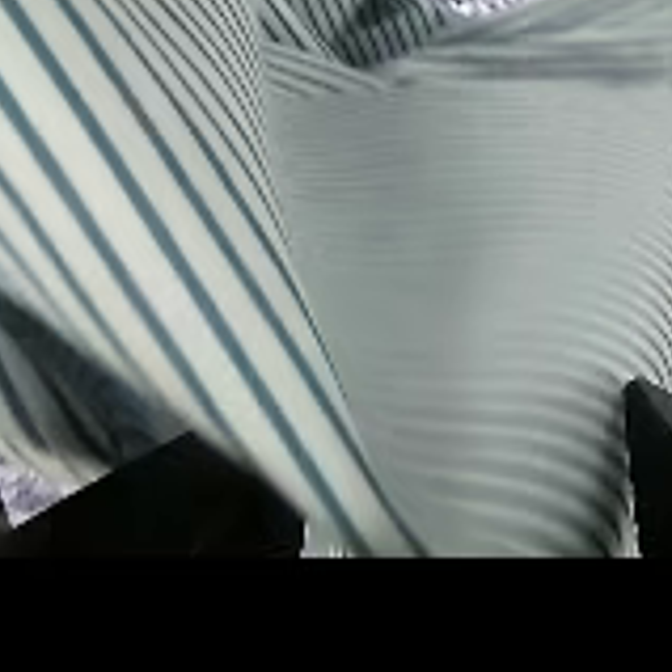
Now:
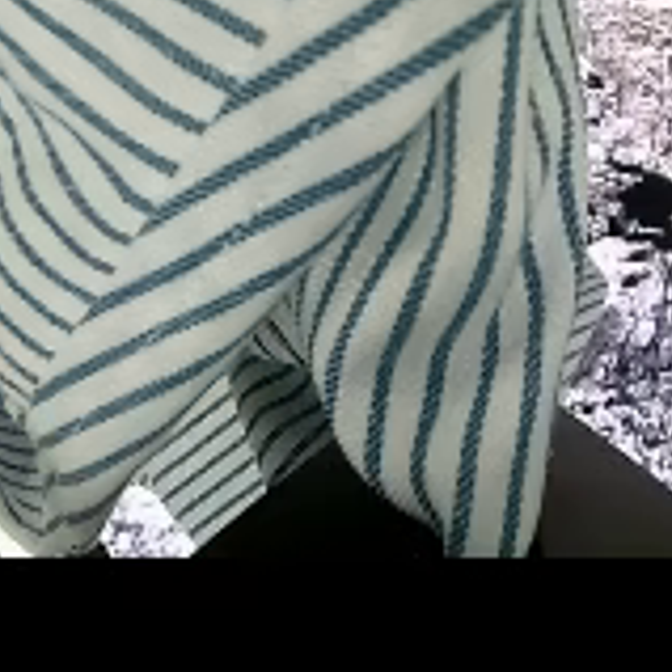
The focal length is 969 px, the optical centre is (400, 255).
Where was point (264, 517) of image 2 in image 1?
on the gripper
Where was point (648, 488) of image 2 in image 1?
on the gripper
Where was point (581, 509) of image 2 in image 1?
on the gripper
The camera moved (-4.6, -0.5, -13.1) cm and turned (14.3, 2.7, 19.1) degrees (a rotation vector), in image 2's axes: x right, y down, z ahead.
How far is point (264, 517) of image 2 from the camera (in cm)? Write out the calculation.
Same point in image 1: it moves with the camera, so can't triangulate
Depth by eye ≈ 10.9 cm
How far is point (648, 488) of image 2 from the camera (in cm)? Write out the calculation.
Same point in image 1: it moves with the camera, so can't triangulate
Depth by eye ≈ 11.7 cm
